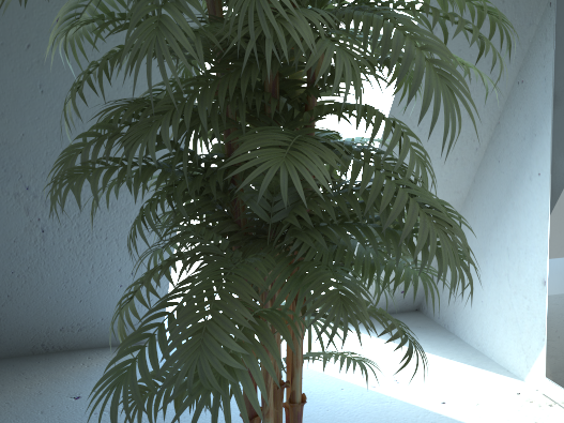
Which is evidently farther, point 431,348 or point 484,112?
point 431,348

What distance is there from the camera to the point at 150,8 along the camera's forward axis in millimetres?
1482

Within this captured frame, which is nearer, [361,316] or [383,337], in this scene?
[361,316]

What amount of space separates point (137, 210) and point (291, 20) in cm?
191

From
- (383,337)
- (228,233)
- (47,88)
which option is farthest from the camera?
(383,337)

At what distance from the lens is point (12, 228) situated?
125 inches

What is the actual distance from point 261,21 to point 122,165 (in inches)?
18.1

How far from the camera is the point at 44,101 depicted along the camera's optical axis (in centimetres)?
282

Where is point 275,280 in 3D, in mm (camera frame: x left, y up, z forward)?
(11, -133, 1892)

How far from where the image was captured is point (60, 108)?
285 centimetres

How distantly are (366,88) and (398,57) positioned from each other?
176 cm

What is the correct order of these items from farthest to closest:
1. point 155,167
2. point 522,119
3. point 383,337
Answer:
1. point 383,337
2. point 522,119
3. point 155,167

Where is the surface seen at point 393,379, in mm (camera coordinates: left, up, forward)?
(-391, -585, 3349)

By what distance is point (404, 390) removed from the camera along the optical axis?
3.25 metres

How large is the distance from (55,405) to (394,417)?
1.10 m

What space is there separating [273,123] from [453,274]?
0.51 metres

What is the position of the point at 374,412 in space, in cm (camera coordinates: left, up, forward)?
(-30, -64, 307)

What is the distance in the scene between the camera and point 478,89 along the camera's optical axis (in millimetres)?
3198

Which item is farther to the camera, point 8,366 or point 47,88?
point 8,366

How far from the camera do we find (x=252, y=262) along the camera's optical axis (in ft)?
5.34

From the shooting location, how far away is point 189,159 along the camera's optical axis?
1.82 m

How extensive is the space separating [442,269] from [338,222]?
0.31m

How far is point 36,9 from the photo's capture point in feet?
8.46
